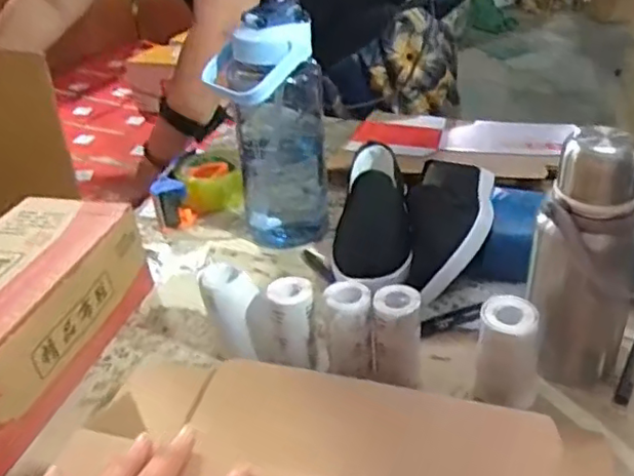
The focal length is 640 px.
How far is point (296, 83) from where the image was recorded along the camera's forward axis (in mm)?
777

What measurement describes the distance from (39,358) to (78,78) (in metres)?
1.126

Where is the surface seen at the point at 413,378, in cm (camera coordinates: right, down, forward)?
(9.4, 13.5, 60.4)

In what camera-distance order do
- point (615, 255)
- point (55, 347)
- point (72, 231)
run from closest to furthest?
point (615, 255) → point (55, 347) → point (72, 231)

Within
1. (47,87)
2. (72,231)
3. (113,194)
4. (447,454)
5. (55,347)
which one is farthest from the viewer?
(113,194)

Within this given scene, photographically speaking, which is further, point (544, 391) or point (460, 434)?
point (544, 391)

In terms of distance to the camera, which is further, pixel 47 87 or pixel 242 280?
pixel 47 87

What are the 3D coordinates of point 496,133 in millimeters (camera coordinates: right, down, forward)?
(361, -210, 1257)

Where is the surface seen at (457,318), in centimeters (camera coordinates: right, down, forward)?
(15.7, 9.0, 69.8)

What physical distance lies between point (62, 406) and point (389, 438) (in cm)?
34.6

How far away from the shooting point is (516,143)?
1.251 m

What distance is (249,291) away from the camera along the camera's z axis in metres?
0.637

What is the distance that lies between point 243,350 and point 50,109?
1.338 feet

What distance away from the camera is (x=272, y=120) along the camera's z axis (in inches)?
32.17

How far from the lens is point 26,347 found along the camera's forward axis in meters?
0.583

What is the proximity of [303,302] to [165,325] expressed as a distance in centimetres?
20.3

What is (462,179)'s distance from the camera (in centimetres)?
80.2

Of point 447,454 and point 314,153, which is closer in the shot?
point 447,454

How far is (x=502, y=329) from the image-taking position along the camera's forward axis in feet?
1.776

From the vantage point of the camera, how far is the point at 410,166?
3.262 ft

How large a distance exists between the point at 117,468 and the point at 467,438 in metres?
0.240

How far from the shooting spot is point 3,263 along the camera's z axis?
25.78 inches

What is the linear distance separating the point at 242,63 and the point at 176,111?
323 mm
